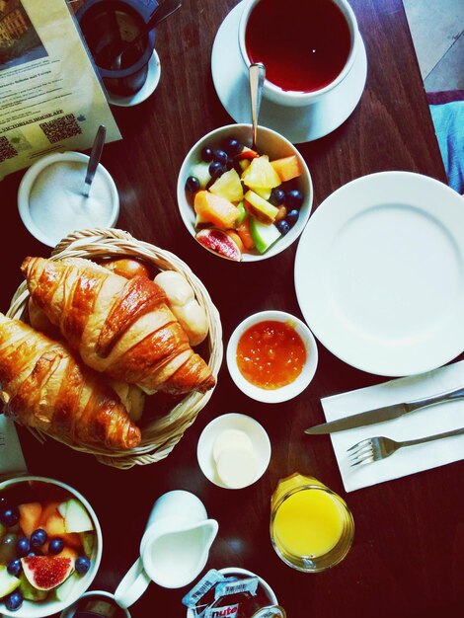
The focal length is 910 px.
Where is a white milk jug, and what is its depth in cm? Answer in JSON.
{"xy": [170, 546], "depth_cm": 85.4}
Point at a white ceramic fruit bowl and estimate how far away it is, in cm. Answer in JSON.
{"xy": [263, 147], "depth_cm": 86.6}
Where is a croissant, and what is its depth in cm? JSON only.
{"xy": [116, 325], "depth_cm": 75.0}
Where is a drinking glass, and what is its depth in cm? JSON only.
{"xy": [309, 524], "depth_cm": 90.0}
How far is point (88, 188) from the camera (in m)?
0.858
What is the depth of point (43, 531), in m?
0.865
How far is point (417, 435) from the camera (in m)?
0.923
